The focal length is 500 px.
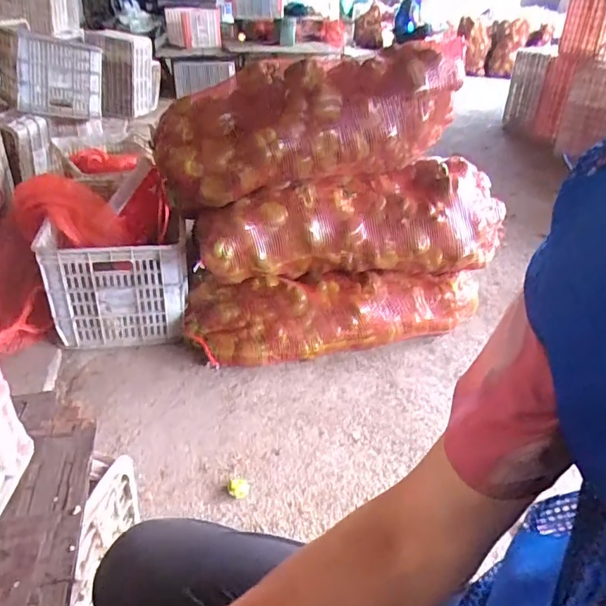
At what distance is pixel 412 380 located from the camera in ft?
3.991

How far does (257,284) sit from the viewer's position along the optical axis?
47.88 inches

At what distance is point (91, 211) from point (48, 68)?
0.780 meters

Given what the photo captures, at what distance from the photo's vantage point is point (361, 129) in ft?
3.737

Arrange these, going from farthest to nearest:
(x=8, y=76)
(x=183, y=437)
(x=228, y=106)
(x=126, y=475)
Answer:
1. (x=8, y=76)
2. (x=228, y=106)
3. (x=183, y=437)
4. (x=126, y=475)

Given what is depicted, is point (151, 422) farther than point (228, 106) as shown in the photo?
No

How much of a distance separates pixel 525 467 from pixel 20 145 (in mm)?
1906

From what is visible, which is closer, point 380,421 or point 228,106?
point 380,421

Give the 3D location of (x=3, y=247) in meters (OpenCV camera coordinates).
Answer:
(-0.697, -0.129, 1.154)

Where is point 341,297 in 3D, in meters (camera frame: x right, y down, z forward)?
(0.097, -0.013, 1.249)

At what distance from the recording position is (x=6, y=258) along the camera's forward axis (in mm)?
1168

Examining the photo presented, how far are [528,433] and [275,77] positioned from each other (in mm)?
1216

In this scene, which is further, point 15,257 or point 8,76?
point 8,76

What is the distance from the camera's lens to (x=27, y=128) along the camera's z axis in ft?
5.452

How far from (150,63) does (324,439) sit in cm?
232.8

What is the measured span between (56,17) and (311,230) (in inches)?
71.88

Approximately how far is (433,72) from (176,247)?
72.6 cm

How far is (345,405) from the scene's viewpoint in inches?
44.53

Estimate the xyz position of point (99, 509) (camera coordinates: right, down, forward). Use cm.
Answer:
(-23.9, 24.2, 58.1)

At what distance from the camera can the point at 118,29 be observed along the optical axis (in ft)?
7.529

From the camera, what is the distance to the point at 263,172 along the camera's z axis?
44.09 inches

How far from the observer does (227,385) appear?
45.56 inches

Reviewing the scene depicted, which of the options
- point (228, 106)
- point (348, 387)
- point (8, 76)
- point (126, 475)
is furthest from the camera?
point (8, 76)
